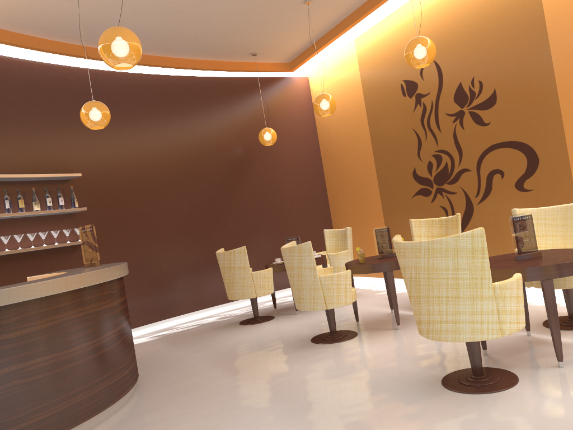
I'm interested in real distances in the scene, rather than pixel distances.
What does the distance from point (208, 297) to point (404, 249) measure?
5.15 metres

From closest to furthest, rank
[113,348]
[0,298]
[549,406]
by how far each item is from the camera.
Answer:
[549,406]
[0,298]
[113,348]

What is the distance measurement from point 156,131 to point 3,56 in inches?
86.6

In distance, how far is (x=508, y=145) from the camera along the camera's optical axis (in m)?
5.57

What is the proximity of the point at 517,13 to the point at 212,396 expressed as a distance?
485 centimetres

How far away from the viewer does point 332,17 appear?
706 centimetres

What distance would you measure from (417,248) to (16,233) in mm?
4938

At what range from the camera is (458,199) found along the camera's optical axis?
20.7 ft

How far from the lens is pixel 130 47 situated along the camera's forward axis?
135 inches

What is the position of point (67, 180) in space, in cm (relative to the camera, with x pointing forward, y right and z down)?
(653, -287, -45)

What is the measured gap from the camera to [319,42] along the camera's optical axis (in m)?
7.85

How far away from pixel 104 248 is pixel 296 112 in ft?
13.6

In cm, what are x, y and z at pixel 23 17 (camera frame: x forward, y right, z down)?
(563, -298, -224)

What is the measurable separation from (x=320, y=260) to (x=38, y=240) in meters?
3.58

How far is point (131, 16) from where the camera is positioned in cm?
604

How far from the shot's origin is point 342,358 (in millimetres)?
4262

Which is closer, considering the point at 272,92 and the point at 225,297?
the point at 225,297

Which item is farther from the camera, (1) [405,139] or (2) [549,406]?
(1) [405,139]

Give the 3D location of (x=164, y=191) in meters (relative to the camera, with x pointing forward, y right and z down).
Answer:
(7.52, -1.85, -0.35)

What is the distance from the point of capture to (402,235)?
291 inches

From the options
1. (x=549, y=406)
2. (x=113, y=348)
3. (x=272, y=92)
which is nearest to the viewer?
(x=549, y=406)

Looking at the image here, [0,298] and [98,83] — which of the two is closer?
[0,298]

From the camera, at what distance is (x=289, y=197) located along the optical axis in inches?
343
